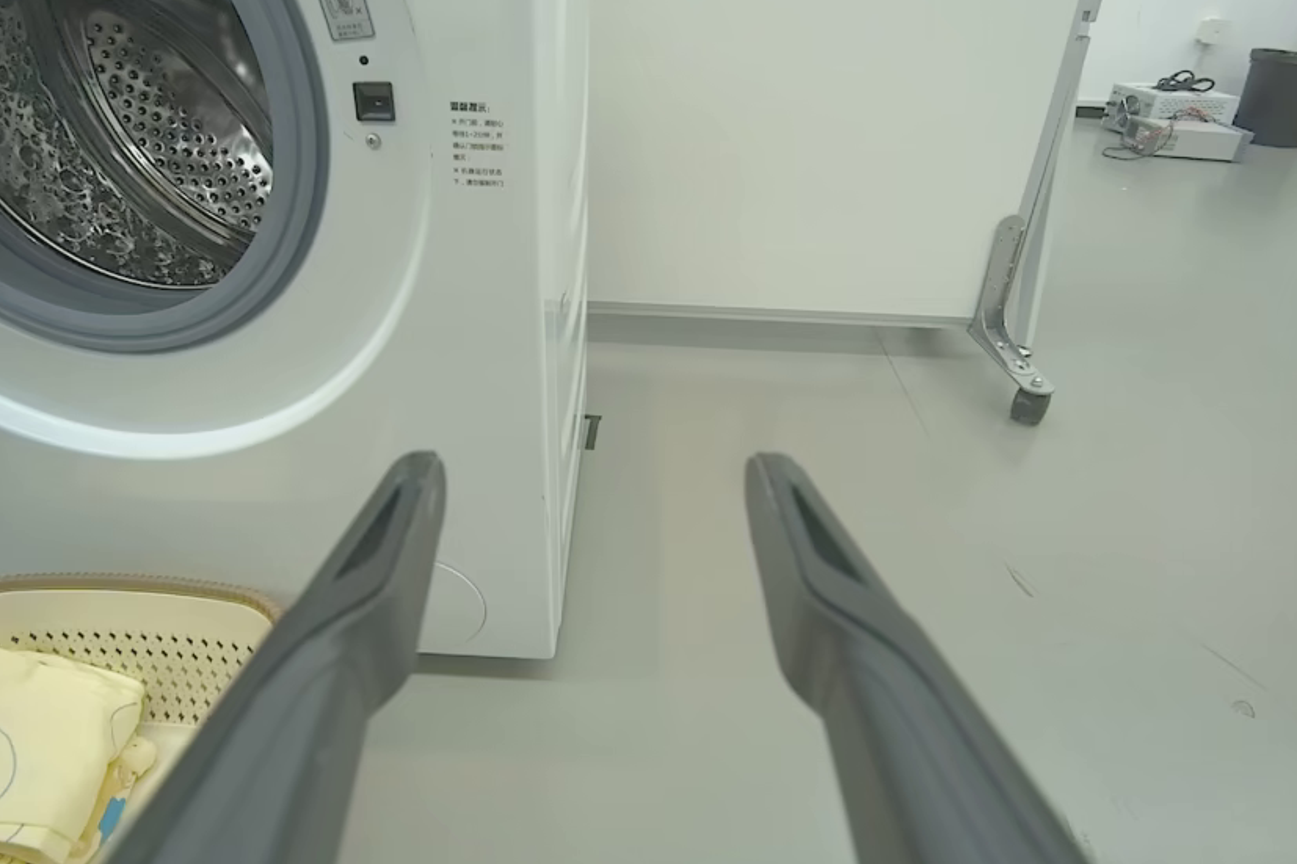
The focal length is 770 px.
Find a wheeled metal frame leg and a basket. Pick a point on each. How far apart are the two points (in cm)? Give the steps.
Wheeled metal frame leg: at (985, 330), depth ≈ 109.0 cm
Basket: at (170, 631), depth ≈ 56.8 cm
Gap in the image plane ≈ 95.1 cm
Depth gap = 109.0 − 56.8 = 52.2 cm
Distance = √(gap in the image plane² + depth gap²) = √(95.1² + 52.2²) = 108.5 cm
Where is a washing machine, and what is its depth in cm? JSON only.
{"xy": [107, 110], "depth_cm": 76.6}
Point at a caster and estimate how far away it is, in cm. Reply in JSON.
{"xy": [1028, 408], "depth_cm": 99.7}
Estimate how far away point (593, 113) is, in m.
0.981
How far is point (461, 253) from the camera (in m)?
0.452
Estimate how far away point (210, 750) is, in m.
0.067
